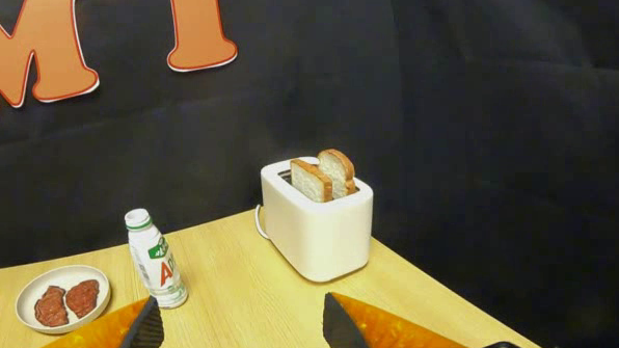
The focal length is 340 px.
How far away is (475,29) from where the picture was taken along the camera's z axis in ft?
2.380

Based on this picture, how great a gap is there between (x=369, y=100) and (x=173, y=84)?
58.5 centimetres

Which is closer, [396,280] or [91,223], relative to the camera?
[396,280]

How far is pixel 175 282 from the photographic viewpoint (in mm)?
469

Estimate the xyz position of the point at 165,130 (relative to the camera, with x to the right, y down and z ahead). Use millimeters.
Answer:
(-336, -116, 725)

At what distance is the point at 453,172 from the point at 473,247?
0.864ft

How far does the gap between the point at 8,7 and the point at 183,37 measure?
0.442 meters

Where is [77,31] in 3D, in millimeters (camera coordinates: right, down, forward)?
(-490, -356, 533)

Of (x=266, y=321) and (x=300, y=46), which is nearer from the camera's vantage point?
(x=266, y=321)

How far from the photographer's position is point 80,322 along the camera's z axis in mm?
395

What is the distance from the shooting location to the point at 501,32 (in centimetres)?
67.1

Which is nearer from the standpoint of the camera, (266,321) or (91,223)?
(266,321)

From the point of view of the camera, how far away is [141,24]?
0.609 meters

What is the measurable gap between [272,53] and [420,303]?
0.714m

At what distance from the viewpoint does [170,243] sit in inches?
26.19

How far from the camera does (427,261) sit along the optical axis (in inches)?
41.98

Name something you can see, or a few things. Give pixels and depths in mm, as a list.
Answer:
- bench (243, 314): 461 mm

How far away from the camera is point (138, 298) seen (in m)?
0.493
